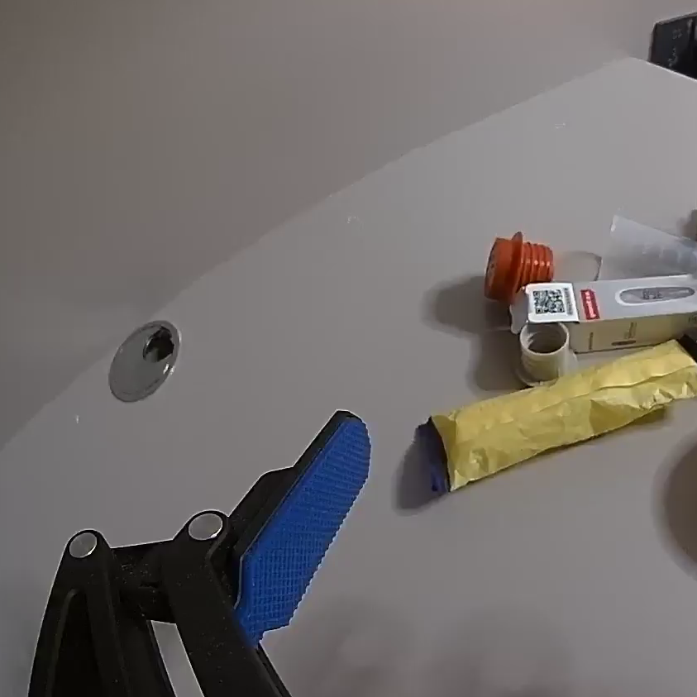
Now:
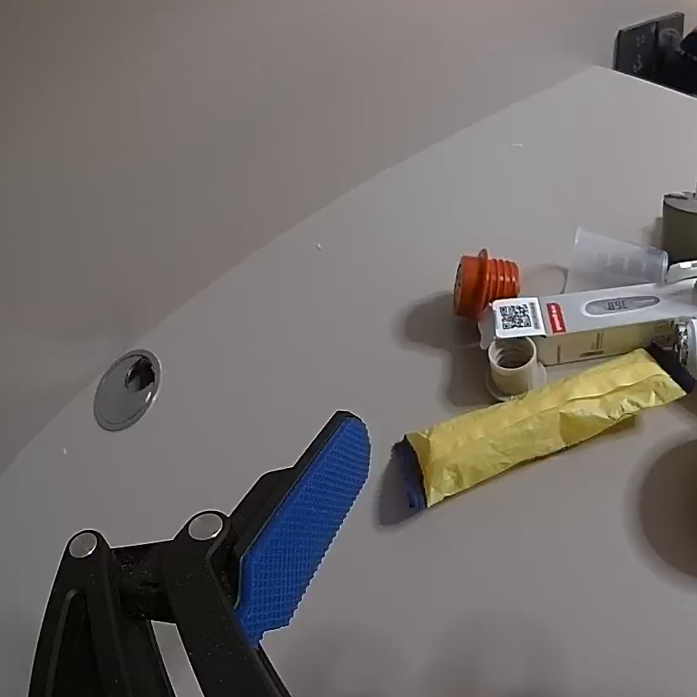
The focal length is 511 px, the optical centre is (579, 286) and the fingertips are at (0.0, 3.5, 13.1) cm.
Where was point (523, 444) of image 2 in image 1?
[552, 431]
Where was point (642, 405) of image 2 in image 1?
[674, 396]
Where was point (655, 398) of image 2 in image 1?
[687, 389]
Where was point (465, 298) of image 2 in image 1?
[497, 280]
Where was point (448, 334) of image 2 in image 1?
[479, 316]
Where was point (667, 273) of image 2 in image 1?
out of view
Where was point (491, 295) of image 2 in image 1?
[525, 279]
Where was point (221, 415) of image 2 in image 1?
[240, 392]
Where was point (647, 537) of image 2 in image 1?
[673, 532]
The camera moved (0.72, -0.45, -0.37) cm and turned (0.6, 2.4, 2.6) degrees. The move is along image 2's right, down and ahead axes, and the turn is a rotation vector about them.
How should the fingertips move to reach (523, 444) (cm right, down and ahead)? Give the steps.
Match in image 1: (552, 431)
Lens distortion: too large to triangulate
Estimated depth ≈ 22.8 cm
Right of the camera ≈ -2.6 cm
Down from the camera ≈ 7.4 cm
Offset = (right, down, depth) - fingertips = (-2.6, 7.4, 22.8) - (0.0, 3.5, 13.1) = (-2.6, 3.9, 9.7) cm
Would closing now pinch that exact spot? no
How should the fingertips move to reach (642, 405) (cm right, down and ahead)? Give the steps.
Match in image 1: (674, 396)
Lens distortion: too large to triangulate
Estimated depth ≈ 24.4 cm
Right of the camera ≈ 3.1 cm
Down from the camera ≈ 5.9 cm
Offset = (right, down, depth) - fingertips = (3.1, 5.9, 24.4) - (0.0, 3.5, 13.1) = (3.1, 2.4, 11.3) cm
Would closing now pinch that exact spot? no
